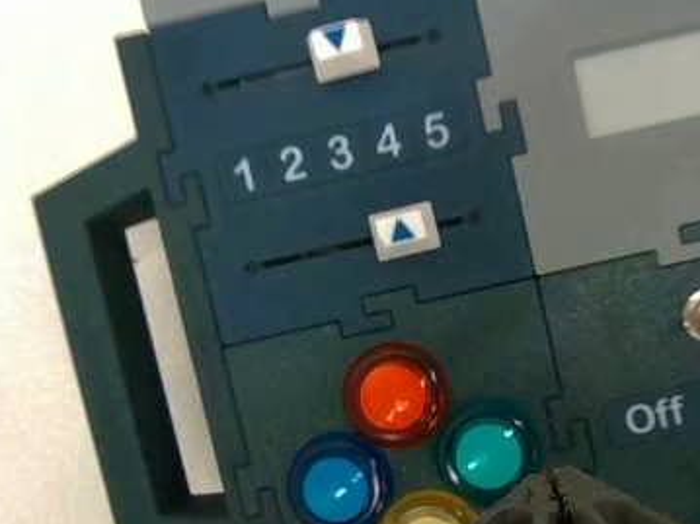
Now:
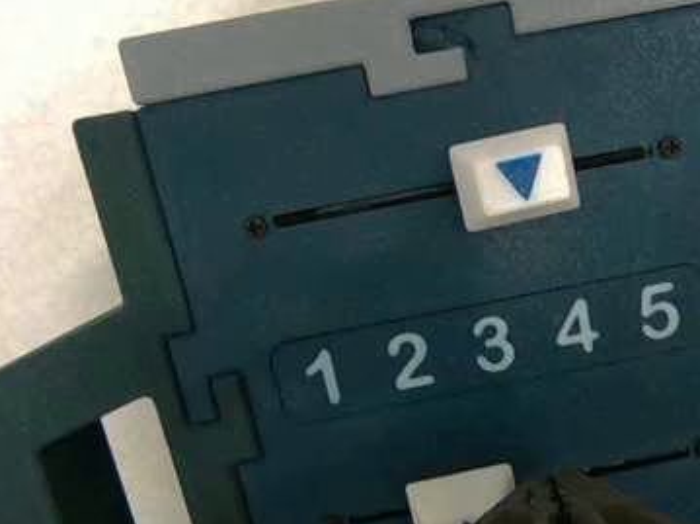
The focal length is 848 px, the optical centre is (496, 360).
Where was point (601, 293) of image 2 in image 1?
[401, 119]
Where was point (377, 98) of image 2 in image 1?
[272, 18]
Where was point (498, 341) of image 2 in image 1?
[343, 150]
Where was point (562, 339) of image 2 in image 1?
[380, 149]
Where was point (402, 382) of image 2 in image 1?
[289, 177]
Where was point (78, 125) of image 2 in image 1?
[118, 42]
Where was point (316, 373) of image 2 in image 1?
[240, 171]
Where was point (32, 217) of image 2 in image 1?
hidden
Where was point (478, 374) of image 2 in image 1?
[332, 171]
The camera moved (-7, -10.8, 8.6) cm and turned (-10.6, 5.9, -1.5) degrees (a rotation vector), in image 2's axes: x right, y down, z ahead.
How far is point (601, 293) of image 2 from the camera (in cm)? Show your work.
Match in image 1: (401, 119)
Lens distortion: small
Corrected for the turn = (401, 119) rotated by (10.6, -5.9, 1.5) degrees = (309, -72)
Disparity in y = -72 - 293 = -365 px
Pixels from centre = -72 - 360 = -432 px
Depth = (focal length × move down - pixels from centre × move ahead) / disparity = (848 × (-10.8) - (-432) × 8.6) / (-365) = (-9158.4 - (-3715.2)) / (-365) = -5443.2 / (-365) = 14.9 cm
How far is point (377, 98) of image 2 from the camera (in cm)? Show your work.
Match in image 1: (272, 18)
Lens distortion: small
Corrected for the turn = (272, 18) rotated by (10.6, -5.9, 1.5) degrees = (159, -207)
Disparity in y = -207 - 98 = -305 px
Pixels from centre = -207 - 360 = -567 px
Depth = (focal length × move down - pixels from centre × move ahead) / disparity = (848 × (-10.8) - (-567) × 8.6) / (-305) = (-9158.4 - (-4876.2)) / (-305) = -4282.2 / (-305) = 14.0 cm
